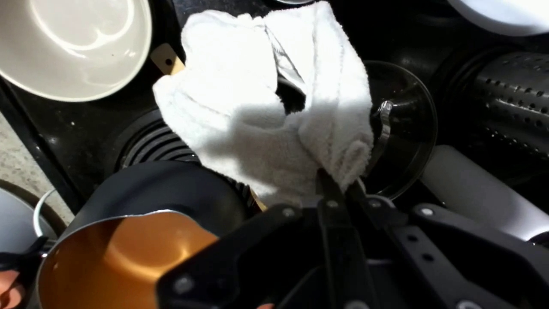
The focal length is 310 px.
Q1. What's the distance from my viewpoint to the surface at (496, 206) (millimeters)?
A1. The camera is 361 mm from the surface at (496, 206).

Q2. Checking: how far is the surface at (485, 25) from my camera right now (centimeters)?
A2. Looks like 28.6 cm.

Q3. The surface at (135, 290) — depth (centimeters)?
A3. Depth: 46.6 cm.

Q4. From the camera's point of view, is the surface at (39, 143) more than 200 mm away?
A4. Yes.

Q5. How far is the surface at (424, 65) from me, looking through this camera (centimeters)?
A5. Looks like 43.1 cm.

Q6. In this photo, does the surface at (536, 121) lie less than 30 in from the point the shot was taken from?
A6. Yes.

